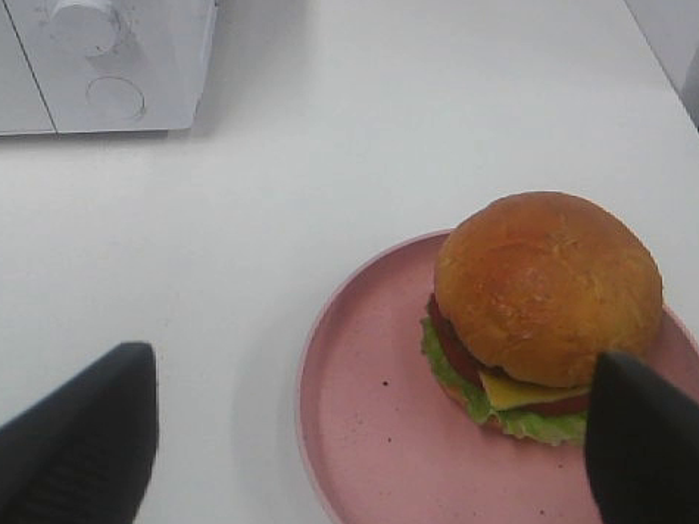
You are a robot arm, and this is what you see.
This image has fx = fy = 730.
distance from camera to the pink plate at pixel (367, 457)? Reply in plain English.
Depth: 14.4 inches.
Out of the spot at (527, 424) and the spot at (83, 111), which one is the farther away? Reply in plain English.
It's the spot at (83, 111).
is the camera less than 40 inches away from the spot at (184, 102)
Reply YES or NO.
YES.
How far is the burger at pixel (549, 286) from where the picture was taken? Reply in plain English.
Estimated at 12.4 inches.
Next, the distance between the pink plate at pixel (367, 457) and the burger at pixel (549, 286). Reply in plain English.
Roughly 4.9 inches in a straight line.
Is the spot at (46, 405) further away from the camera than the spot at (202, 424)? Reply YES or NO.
NO.
